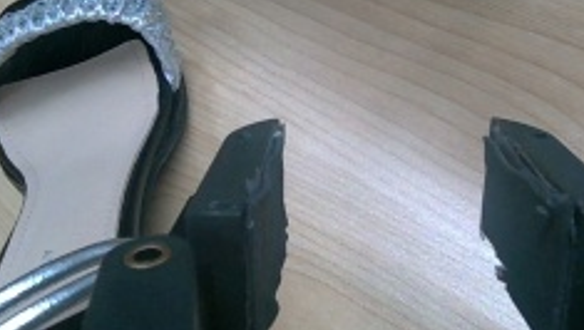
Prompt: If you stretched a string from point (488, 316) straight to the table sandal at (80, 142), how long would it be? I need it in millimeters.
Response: 162 millimetres

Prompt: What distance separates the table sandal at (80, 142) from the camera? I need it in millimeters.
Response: 218 millimetres

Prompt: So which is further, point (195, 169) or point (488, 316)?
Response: point (195, 169)

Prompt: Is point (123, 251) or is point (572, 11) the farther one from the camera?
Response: point (572, 11)

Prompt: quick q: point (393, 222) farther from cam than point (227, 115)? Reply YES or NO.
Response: NO

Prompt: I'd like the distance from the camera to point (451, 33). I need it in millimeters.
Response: 207 millimetres

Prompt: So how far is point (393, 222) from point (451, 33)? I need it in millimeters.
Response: 81 millimetres

